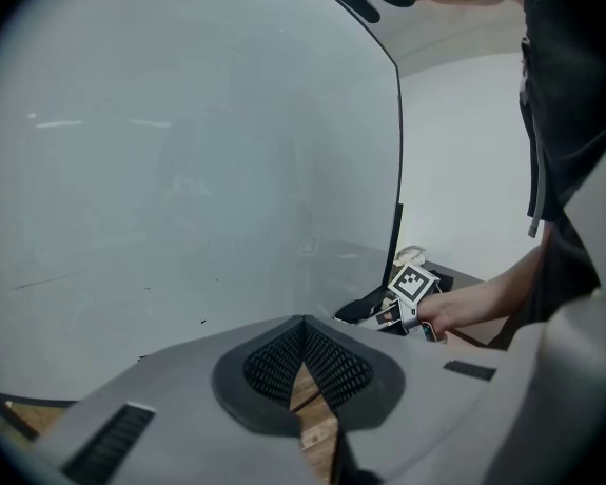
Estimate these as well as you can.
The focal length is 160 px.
Query: Say how much deeper pixel (306, 265) sits than pixel (255, 185).
Options: 92 mm | 189 mm
Result: 92 mm
Query: Guess how far pixel (279, 362) is from the lens.
Options: 78 mm | 25 mm | 53 mm | 37 mm
Result: 78 mm
Query: Compute the depth of pixel (339, 252) in camera coordinates.
Options: 341 mm | 223 mm
Result: 341 mm
